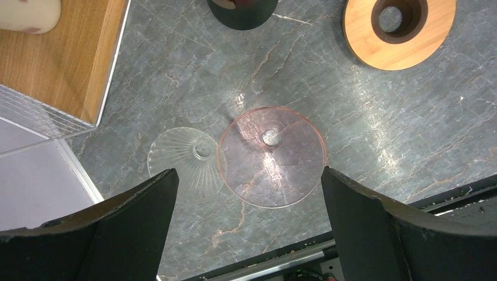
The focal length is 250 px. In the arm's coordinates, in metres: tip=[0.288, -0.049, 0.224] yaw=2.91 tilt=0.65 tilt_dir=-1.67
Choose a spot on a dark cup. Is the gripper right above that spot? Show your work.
Dark cup: pixel (242, 14)
Where the gripper would land: (265, 119)
Gap right in the picture: about -0.026 m
Gap up in the picture: about 0.123 m
Picture right, in the arm's axes = (cos(yaw), sin(yaw)) = (cos(2.91), sin(2.91)) = (-0.973, 0.230)
Picture up, in the arm's axes = (-sin(yaw), cos(yaw)) = (-0.230, -0.973)
Move = gap right * picture right + gap up * picture up = -0.026 * (-0.973, 0.230) + 0.123 * (-0.230, -0.973) = (-0.003, -0.126) m
Goal = tip + move = (0.288, -0.049) + (-0.003, -0.126) = (0.285, -0.175) m
Length of the move = sqrt((-0.003)^2 + (-0.126)^2) = 0.126 m
Lined up (within 0.02 m)? 0.126 >= 0.02, so no
